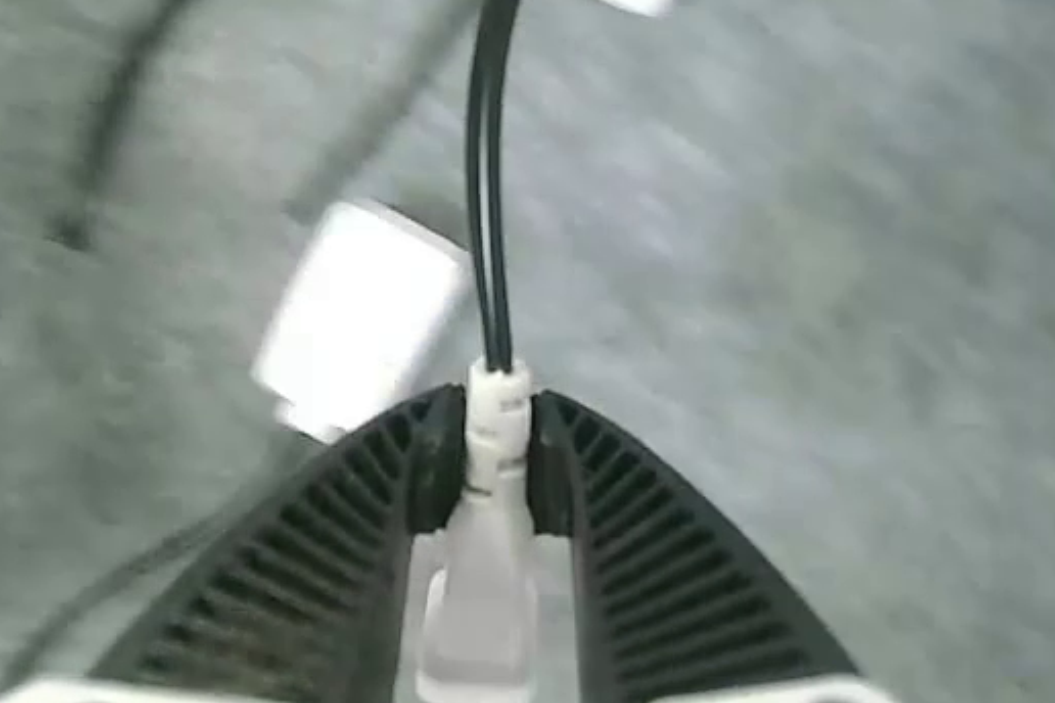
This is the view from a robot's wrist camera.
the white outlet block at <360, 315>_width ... 39 mm
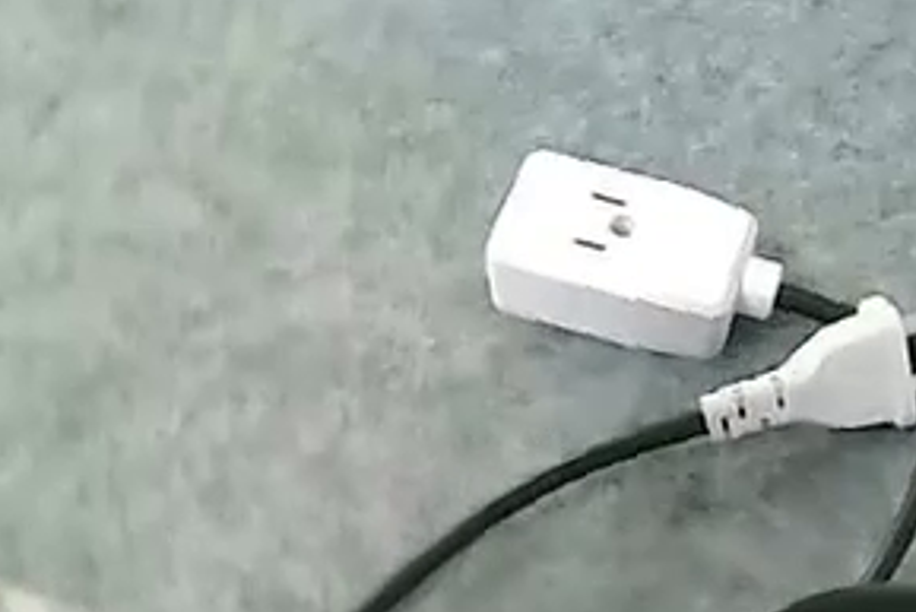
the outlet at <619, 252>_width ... 33 mm
